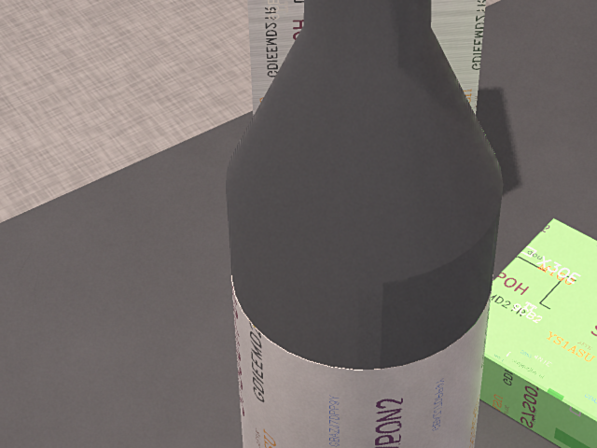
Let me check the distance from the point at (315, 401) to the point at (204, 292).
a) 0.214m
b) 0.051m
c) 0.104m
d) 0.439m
a) 0.214m
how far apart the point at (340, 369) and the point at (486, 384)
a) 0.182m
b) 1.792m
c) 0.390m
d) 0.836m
a) 0.182m
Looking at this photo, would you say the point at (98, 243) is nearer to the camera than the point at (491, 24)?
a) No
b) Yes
b) Yes
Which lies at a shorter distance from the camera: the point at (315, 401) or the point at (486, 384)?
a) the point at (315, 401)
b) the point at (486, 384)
a) the point at (315, 401)
